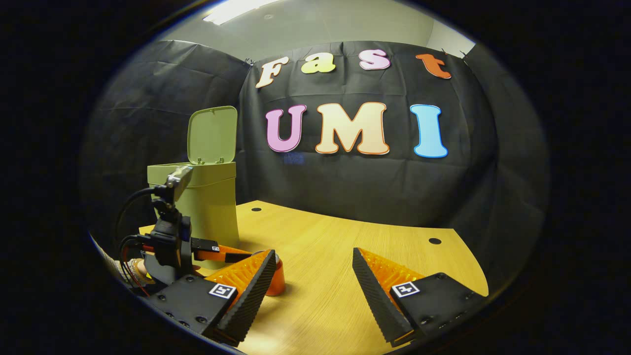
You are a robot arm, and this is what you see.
How much farther into the scene does pixel (227, 242) lie than the can at pixel (277, 278) (cm)? Roughly is fine.
=> 11 cm
Pixel (191, 129) is it farther from camera than pixel (359, 298)?
=> yes
If I'm looking through this camera, how far away is the bin at pixel (209, 197) (cm)? Roughly is fine.
=> 27 cm
is pixel (277, 174) nearer to camera compared to pixel (343, 193)
=> no
How much distance separates the camera from pixel (436, 268) (cm)? Roughly is fine.
=> 30 cm
Looking at this photo, what's the depth of pixel (255, 117) (cm)? Roughly is fine.
=> 92 cm
What's the distance between pixel (343, 193) and the can at pixel (277, 278) (cm)? Roughly is fine.
=> 55 cm
What distance separates the bin at pixel (209, 197) from pixel (359, 298) (cm)? Roughly is fine.
=> 38 cm
